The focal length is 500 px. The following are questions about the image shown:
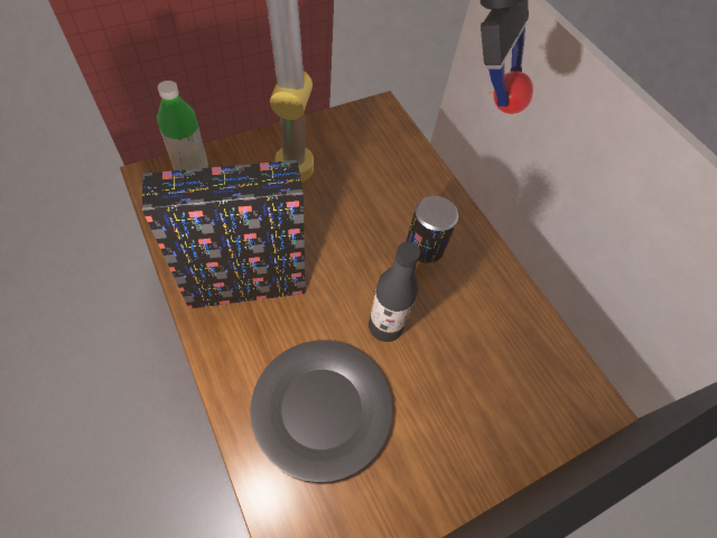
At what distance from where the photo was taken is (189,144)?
88.1cm

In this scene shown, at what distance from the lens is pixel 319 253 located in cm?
91.2

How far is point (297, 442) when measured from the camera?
0.736 m

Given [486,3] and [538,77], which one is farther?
[538,77]

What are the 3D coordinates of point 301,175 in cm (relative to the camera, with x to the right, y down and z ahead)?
(-11.0, -18.1, 97.3)

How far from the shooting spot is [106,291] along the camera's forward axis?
1587 mm

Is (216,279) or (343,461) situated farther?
(216,279)

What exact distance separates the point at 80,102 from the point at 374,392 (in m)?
1.872

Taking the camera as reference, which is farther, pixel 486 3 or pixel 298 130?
pixel 298 130

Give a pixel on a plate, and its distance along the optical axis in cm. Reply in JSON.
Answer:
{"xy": [320, 410], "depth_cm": 76.3}

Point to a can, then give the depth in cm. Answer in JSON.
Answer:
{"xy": [433, 226], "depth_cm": 82.8}

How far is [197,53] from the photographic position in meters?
1.223

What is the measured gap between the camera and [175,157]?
90.3 cm

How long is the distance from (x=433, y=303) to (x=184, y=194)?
1.502ft

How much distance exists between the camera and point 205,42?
47.62 inches

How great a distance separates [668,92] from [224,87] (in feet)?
6.826

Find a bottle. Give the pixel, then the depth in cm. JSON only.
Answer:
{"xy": [179, 130], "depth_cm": 84.8}

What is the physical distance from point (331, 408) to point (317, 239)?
12.40 inches

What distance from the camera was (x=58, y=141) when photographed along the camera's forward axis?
1.886 m

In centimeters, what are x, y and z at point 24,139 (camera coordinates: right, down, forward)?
(-125.1, -48.4, 187.8)
